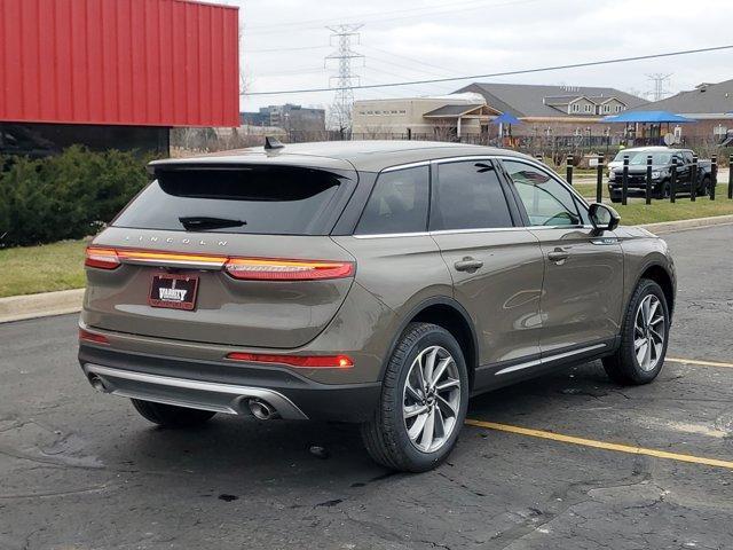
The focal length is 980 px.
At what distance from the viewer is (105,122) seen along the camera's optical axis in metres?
20.4

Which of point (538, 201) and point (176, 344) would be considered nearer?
point (176, 344)

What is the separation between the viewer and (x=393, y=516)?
4.56 metres

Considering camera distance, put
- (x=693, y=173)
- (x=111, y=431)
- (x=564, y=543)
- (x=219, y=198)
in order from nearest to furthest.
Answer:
(x=564, y=543), (x=219, y=198), (x=111, y=431), (x=693, y=173)

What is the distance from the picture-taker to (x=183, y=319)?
4781 millimetres

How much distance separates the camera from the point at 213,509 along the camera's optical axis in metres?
4.64

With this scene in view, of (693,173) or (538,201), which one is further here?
(693,173)

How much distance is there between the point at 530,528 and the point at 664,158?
2745 cm

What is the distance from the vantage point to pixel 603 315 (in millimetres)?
6586

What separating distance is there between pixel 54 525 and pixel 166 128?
60.1ft

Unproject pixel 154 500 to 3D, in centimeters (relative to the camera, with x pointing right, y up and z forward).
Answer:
(-103, -109, 477)

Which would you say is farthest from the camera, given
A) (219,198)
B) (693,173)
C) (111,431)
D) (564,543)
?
(693,173)

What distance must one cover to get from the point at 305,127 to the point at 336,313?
237ft

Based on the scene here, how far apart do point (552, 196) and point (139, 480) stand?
320 cm

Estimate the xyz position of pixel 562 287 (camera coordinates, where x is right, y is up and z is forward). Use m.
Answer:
(1.24, -0.08, 6.19)

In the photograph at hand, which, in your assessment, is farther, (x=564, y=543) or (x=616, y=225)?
(x=616, y=225)

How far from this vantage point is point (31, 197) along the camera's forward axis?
44.2ft

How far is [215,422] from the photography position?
6.17 metres

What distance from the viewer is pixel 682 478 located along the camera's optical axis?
5.13 metres

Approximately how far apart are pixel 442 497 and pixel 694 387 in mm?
3046

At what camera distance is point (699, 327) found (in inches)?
376

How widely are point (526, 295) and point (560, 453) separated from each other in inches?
37.2

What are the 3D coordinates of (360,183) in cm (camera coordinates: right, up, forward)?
(-3, 46, 500)
